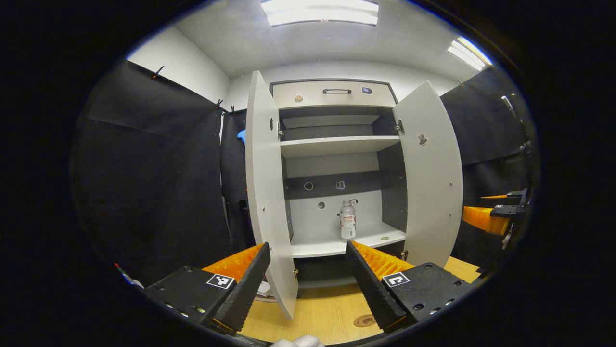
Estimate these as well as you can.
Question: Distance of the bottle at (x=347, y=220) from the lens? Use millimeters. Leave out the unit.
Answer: 546

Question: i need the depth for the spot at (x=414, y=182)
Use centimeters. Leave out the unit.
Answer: 43.2

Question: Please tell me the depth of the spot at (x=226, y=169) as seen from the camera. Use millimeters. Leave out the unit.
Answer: 1019

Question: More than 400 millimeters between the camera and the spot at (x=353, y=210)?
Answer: Yes

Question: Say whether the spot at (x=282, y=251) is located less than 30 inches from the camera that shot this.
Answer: Yes

